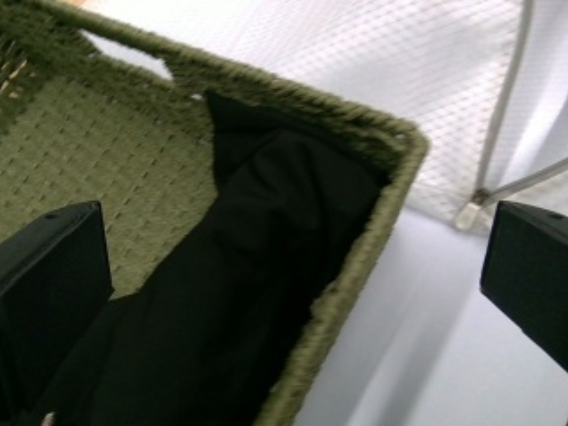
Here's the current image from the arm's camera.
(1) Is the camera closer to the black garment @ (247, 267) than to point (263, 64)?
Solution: yes
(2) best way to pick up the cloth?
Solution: Pinch a raised fold and lift straight up.
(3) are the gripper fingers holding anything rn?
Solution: No, the fingers are apart with nothing between their tips.
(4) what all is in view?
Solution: A green woven basket with black fabric in it, white mesh with a metal wire frame, a white surface, and two black gripper fingers.
